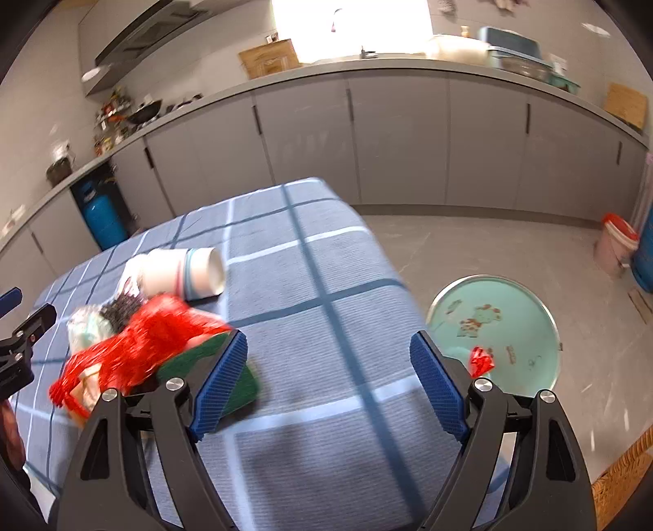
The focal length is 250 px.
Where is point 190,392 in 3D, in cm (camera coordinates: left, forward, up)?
(4.5, 6.6, -4.1)

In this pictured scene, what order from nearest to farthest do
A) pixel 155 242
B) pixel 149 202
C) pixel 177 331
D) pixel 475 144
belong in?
1. pixel 177 331
2. pixel 155 242
3. pixel 475 144
4. pixel 149 202

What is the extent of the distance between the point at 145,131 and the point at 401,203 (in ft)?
5.05

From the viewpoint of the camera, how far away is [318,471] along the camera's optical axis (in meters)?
0.12

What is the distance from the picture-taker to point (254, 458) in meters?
0.13

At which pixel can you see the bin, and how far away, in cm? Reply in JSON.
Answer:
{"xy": [496, 327], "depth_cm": 37.4}

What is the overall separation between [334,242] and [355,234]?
29 mm

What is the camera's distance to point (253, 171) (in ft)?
3.88

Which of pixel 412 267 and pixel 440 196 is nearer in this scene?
pixel 412 267

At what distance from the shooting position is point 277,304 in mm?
244

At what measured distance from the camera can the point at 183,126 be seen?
1035 millimetres

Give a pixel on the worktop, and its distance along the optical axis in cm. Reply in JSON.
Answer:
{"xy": [310, 286], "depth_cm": 25.4}

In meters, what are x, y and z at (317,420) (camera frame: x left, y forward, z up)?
(0.007, 0.150, -0.104)

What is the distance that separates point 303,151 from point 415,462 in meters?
1.18

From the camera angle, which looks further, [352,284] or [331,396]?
[352,284]

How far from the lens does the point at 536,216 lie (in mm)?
1010

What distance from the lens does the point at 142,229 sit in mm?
1599

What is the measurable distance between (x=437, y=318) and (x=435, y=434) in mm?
238

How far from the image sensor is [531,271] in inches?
32.15
